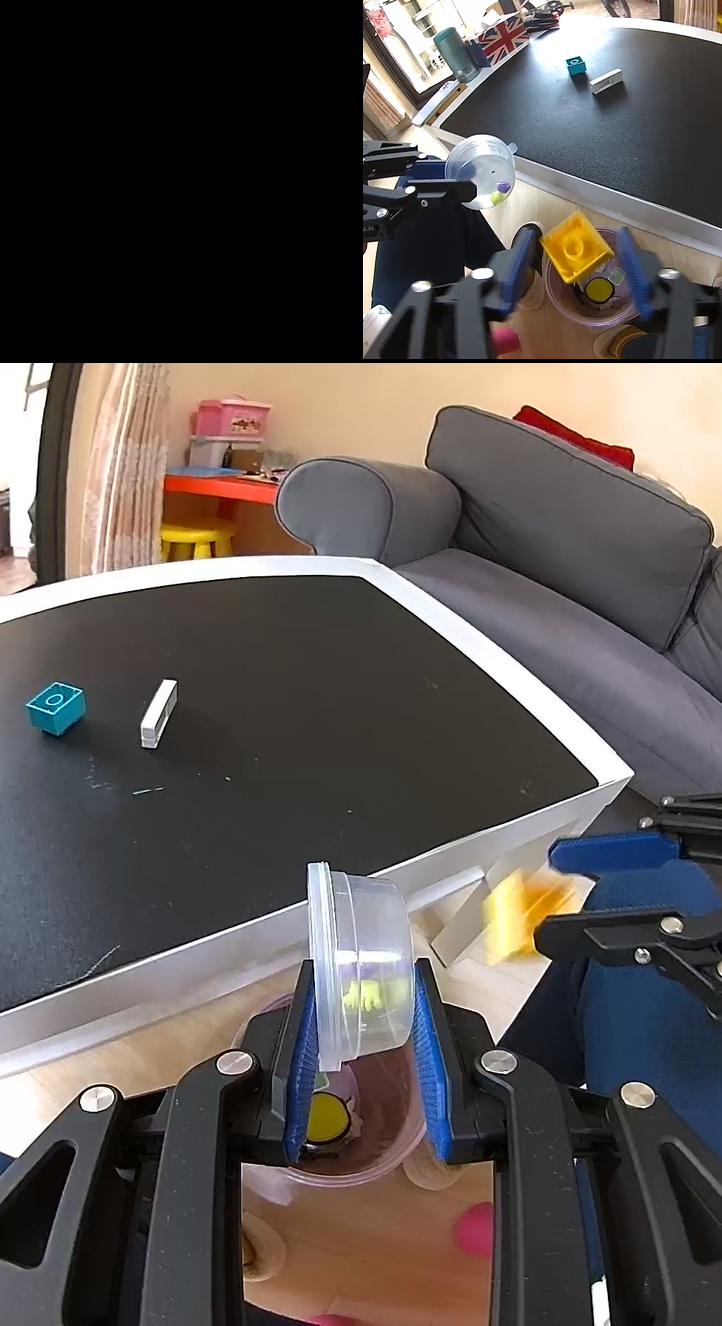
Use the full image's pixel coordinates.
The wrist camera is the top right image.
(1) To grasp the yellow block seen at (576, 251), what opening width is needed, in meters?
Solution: 0.030 meters
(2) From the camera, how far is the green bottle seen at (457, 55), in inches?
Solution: Roughly 15.7 inches.
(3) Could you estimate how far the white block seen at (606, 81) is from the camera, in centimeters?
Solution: 29.7 centimeters from the camera.
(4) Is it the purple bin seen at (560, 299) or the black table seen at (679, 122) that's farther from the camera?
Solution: Looks like the purple bin.
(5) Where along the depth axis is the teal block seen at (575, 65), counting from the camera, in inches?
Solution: The teal block seen at (575, 65) sits about 12.9 inches away.
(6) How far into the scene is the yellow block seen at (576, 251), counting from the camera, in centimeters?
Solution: Close to 11.0 centimeters.
